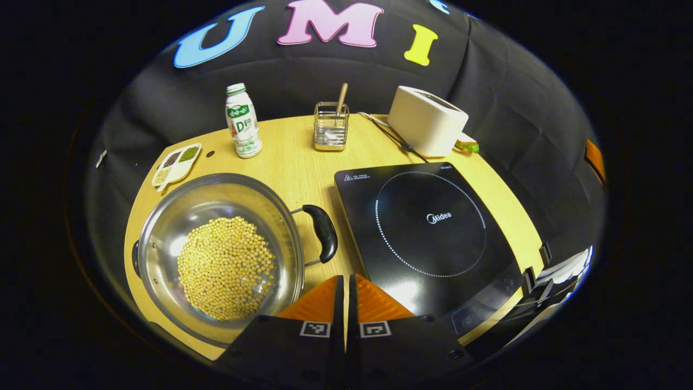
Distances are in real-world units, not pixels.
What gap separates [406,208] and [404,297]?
0.446 feet

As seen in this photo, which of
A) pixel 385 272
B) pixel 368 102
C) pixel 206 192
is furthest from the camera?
pixel 368 102

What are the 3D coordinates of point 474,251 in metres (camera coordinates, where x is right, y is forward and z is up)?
(0.190, 0.193, -0.090)

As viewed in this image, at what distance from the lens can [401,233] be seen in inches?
8.26

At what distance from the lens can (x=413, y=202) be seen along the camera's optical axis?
0.803 ft

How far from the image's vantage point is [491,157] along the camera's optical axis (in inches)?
31.76

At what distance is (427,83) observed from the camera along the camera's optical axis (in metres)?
0.528

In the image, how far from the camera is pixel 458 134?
1.122ft

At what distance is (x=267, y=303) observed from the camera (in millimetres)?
166

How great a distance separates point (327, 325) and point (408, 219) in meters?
0.193

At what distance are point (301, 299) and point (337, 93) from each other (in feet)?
2.163

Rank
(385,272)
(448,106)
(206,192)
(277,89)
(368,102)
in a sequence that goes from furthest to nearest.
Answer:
1. (368,102)
2. (277,89)
3. (448,106)
4. (206,192)
5. (385,272)

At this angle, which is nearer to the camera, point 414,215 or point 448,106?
point 414,215

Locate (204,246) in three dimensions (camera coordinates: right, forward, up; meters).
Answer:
(-0.231, 0.202, -0.090)

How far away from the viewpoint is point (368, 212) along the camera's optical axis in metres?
0.227

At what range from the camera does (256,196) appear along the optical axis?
0.218m

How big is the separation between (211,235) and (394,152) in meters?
0.447

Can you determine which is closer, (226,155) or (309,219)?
(309,219)

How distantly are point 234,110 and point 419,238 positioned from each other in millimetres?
408

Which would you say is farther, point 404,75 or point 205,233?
point 404,75

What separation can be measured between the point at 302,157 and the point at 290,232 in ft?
0.803

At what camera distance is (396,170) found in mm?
286

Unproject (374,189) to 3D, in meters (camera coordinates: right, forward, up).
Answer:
(0.042, 0.254, 0.015)
